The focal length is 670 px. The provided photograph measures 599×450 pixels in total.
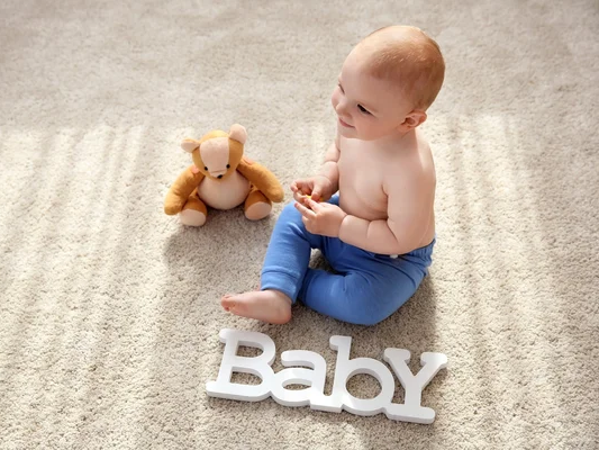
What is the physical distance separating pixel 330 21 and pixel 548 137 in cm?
62

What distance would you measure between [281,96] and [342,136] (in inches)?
18.5

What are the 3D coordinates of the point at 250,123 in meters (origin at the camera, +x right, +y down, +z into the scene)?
(-0.11, -0.22, 1.47)

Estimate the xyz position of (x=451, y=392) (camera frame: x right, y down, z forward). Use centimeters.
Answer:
(24, 27, 108)

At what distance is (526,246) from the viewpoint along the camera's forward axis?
1259mm

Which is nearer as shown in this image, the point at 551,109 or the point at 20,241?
the point at 20,241

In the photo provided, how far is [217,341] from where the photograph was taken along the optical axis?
44.6 inches

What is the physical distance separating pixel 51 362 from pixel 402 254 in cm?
61

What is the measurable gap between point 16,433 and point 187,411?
263 millimetres

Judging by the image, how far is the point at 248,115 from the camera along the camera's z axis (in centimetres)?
149

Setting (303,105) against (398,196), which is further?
(303,105)

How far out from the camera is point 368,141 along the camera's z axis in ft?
3.39

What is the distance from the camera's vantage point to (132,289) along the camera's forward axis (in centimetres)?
120

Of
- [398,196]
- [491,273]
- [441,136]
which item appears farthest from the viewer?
[441,136]

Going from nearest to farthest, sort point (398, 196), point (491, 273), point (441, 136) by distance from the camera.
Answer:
1. point (398, 196)
2. point (491, 273)
3. point (441, 136)

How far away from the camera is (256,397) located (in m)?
1.05

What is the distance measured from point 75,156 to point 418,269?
29.8 inches

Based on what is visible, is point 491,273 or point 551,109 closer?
point 491,273

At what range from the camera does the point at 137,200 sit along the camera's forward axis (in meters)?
1.33

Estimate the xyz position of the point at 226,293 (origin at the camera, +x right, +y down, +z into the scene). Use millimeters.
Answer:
(-131, 122, 1195)

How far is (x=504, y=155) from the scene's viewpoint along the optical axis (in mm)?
1408

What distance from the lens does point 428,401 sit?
106 cm

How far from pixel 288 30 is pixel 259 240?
25.8 inches
